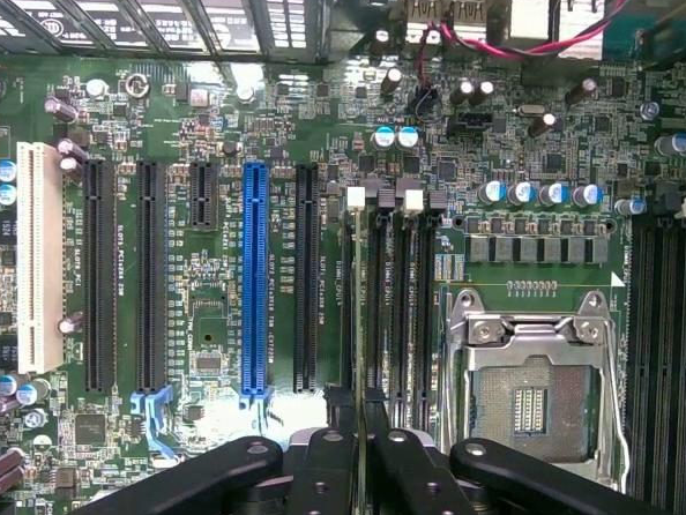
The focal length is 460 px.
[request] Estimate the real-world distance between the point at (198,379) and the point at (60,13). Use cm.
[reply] Roughly 14.0 cm
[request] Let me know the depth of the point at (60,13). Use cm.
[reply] Roughly 15.0 cm
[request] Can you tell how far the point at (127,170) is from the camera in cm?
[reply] Roughly 18.1 cm
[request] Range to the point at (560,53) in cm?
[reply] Roughly 16.4 cm
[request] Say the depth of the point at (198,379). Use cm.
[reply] Roughly 18.4 cm
